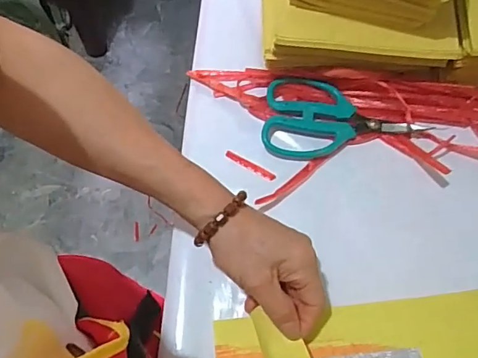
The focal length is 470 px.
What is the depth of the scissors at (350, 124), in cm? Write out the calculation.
Edge pixels: (269, 106), (434, 127)
True span across the line of sight: about 15.5 cm
Span in the image = sqrt((434 - 269)^2 + (127 - 106)^2) = 166 px
Depth = focal length * true span / span in the image = 470 * 15.5 / 166 = 43.9 cm
